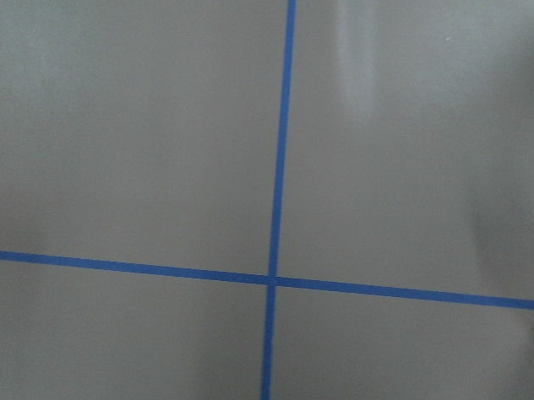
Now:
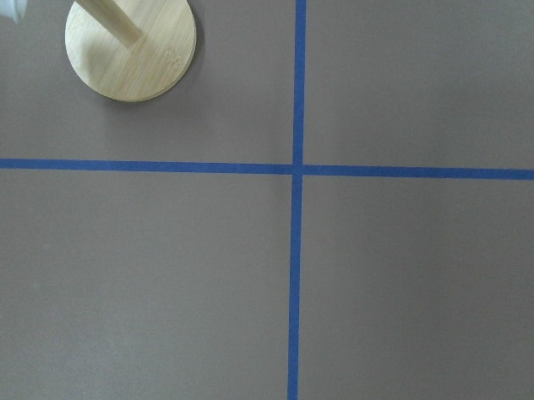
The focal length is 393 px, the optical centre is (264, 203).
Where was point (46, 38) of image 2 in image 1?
out of view
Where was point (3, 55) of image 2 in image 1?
out of view
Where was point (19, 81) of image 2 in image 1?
out of view
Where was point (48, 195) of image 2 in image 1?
out of view
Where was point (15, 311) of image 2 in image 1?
out of view
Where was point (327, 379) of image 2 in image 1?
out of view
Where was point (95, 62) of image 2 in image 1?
out of view
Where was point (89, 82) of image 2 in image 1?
out of view
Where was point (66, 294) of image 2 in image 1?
out of view
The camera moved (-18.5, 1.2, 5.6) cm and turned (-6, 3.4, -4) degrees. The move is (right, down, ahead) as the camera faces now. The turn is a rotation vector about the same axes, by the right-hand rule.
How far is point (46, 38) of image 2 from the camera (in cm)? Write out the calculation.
In image 1: out of view, so can't triangulate
Depth by eye: about 39.1 cm
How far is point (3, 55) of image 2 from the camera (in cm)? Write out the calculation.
In image 1: out of view, so can't triangulate
Depth by eye: about 39.4 cm
